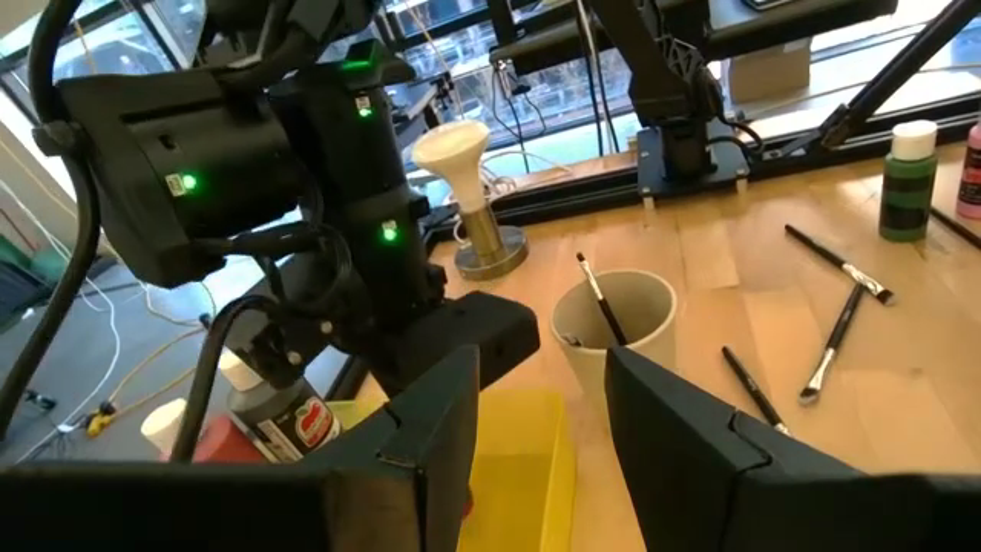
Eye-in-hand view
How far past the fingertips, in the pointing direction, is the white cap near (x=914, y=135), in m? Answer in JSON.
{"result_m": 0.311}
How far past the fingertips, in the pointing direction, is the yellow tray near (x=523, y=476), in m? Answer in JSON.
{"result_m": 0.204}
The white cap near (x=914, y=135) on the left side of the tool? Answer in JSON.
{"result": false}
